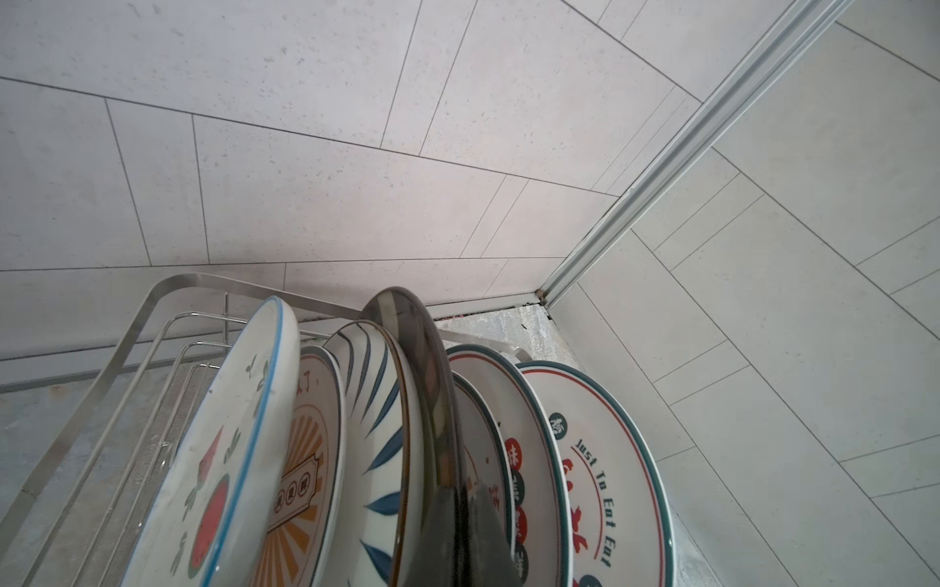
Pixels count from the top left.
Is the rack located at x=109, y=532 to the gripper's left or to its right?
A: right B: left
B
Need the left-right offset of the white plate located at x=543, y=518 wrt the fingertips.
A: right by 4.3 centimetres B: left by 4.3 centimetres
A
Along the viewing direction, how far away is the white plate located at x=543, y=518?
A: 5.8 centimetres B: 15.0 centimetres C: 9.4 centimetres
B
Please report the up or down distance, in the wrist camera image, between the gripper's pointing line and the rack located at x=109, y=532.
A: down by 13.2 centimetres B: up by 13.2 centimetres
A
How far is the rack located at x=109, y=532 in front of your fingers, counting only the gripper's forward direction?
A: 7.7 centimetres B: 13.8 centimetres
A
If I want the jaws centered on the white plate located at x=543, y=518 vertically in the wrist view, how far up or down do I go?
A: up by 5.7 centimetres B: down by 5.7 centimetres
B
